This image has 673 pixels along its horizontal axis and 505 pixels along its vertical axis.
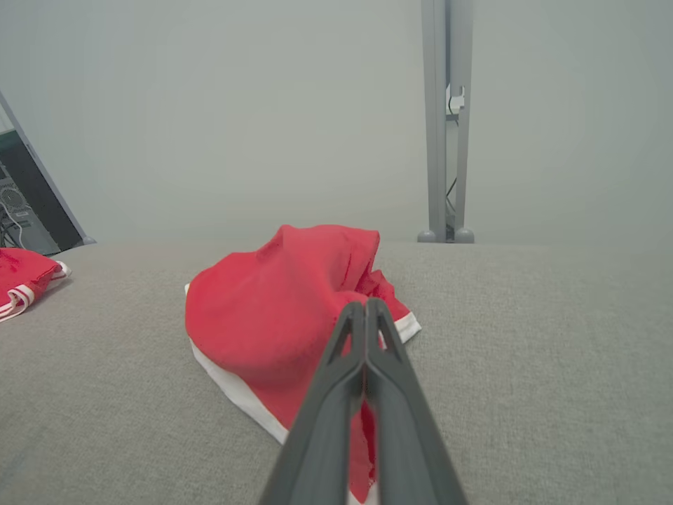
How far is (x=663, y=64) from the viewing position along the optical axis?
18.64 inches

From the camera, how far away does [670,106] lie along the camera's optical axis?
49.3 centimetres

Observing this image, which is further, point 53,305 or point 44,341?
point 53,305

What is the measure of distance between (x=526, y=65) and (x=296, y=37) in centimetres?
37.9

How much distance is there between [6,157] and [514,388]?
1898 mm

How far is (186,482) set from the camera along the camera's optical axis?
0.208 m

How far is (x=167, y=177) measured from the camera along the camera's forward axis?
0.847 m

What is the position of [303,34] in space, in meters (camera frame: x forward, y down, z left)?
(0.611, -0.367, 0.054)

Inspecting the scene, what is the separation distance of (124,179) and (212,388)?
802mm

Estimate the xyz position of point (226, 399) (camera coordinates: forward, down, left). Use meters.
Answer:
(0.254, 0.109, 0.082)

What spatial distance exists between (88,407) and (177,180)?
661 millimetres

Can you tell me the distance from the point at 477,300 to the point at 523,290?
4.8 cm

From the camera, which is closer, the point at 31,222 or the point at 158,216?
the point at 158,216

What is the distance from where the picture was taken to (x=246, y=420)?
236 millimetres

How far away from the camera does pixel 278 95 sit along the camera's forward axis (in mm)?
676

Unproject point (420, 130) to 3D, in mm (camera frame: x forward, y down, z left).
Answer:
(630, -218, -150)

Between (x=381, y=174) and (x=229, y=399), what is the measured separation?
21.06 inches

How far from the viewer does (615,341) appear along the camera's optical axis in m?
0.242

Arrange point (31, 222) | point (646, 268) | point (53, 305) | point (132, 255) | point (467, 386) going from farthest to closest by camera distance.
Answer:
point (31, 222) → point (132, 255) → point (53, 305) → point (646, 268) → point (467, 386)

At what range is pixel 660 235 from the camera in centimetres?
57.8

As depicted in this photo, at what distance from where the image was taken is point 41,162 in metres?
0.936

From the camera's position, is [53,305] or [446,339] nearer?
[446,339]

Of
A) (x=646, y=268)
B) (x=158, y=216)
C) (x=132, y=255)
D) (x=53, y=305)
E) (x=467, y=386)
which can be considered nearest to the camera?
(x=467, y=386)
